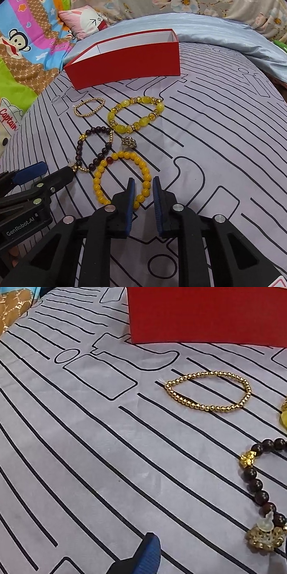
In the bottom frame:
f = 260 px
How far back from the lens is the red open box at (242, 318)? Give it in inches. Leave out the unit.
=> 8.2
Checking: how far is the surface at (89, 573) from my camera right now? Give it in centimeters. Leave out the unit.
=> 11.7
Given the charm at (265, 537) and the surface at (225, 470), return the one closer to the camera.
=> charm at (265, 537)
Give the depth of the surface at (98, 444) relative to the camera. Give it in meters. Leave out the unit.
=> 0.169
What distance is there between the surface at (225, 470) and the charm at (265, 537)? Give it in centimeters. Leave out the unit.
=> 4.6
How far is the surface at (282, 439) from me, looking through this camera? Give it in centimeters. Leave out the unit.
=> 14.6
